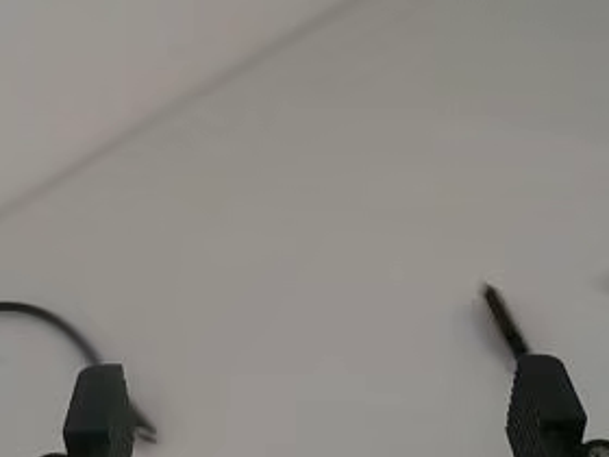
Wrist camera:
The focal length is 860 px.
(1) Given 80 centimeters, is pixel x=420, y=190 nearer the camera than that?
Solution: Yes.
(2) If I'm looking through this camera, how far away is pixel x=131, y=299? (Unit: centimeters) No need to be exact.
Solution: 44 centimeters.
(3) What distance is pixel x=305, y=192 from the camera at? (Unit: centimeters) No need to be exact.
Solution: 48 centimeters.
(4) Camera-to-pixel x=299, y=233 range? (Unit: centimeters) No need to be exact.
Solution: 45 centimeters.
